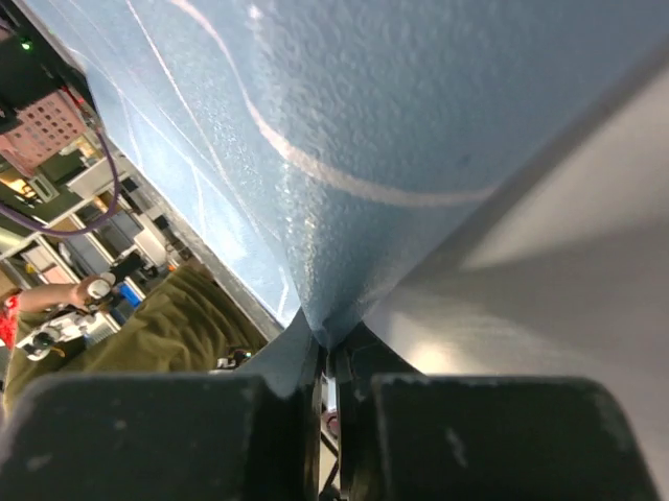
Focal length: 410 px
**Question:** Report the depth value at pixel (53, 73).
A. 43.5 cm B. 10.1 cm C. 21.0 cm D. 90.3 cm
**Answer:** A

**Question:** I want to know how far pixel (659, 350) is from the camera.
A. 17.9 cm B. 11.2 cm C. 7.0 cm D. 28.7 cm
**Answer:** C

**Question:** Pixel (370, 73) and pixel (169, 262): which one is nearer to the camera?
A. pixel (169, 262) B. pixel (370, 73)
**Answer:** B

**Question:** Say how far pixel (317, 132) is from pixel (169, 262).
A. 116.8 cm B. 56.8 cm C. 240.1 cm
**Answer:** A

